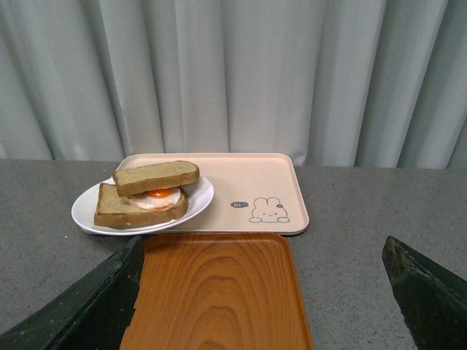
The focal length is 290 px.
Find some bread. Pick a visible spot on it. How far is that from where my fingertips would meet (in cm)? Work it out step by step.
Where the fingertips would meet: pixel (256, 243), depth ≈ 10.0 cm
Bread: pixel (169, 174), depth ≈ 46.8 cm
Ahead = object depth − fingertip depth = 46.8 − 10.0 = 36.8 cm
Right of the fingertips ≈ -11.1 cm
Down from the fingertips ≈ -2.8 cm
Straight-line distance = √(ahead² + right² + down²) = √(36.8² + (-11.1)² + (-2.8)²) = 38.5 cm
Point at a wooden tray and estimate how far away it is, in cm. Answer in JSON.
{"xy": [217, 291], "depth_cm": 36.9}
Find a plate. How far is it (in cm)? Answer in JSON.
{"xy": [200, 192], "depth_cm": 52.8}
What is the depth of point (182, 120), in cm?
63.5
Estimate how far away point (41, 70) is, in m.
0.58
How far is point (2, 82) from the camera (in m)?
0.60
